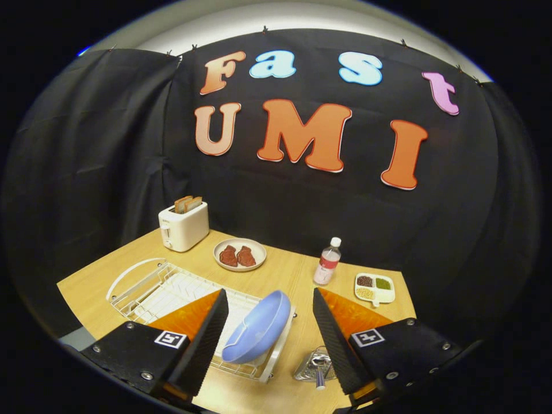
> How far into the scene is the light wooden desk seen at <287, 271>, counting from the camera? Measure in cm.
59.6cm.
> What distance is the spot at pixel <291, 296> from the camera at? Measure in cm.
47.9cm, roughly.
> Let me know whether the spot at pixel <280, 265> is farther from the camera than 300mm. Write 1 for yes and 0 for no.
1
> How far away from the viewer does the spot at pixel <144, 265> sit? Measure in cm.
About 48.6cm from the camera.
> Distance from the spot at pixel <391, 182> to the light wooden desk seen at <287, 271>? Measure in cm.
Roughly 51.7cm.
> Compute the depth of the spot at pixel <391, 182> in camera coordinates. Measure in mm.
Its depth is about 588mm.
